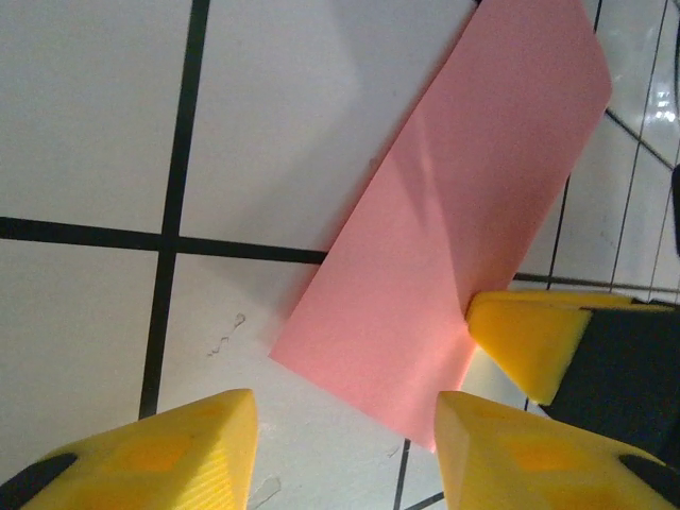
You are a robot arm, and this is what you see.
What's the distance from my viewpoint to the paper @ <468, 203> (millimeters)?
164 mm.
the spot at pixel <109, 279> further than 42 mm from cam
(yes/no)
Yes.
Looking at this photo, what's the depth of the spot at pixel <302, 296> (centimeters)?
12.0 cm.
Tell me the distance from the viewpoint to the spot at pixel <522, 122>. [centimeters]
18.1 cm.
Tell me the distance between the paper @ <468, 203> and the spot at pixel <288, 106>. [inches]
3.4 in.
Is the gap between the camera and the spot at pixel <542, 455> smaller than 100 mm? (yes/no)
Yes.
